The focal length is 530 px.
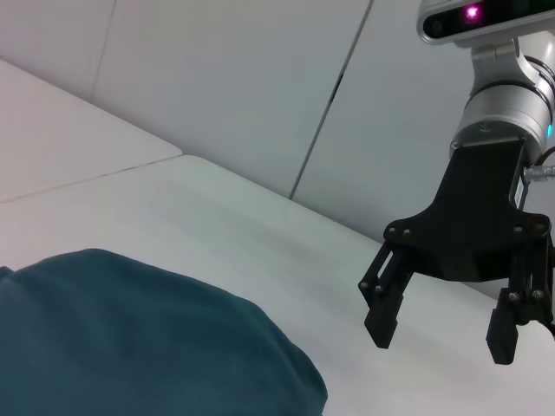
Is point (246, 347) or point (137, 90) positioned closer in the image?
point (246, 347)

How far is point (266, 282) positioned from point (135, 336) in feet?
0.784

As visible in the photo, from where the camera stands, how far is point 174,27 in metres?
0.811

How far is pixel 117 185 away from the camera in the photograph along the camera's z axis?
62.6cm

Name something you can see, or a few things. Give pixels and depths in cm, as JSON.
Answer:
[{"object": "shirt", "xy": [140, 339], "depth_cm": 31.1}]

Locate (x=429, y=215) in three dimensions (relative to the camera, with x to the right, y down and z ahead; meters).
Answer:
(0.099, 0.002, 0.333)

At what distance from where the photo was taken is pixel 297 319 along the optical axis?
497 millimetres

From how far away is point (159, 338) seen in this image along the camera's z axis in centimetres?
31.5

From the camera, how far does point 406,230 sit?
33.4 centimetres

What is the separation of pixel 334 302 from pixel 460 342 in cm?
14.6

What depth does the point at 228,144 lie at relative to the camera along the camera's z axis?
0.833m

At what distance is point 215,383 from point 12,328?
0.112 meters

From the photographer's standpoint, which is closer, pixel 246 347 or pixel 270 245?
pixel 246 347

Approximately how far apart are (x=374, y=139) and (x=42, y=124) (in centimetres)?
45.5

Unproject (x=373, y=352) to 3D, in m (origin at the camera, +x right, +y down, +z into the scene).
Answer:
(0.094, 0.131, 0.492)

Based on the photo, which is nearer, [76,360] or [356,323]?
[76,360]

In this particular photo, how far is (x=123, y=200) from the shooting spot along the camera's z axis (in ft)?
1.954

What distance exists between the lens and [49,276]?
34.8 centimetres
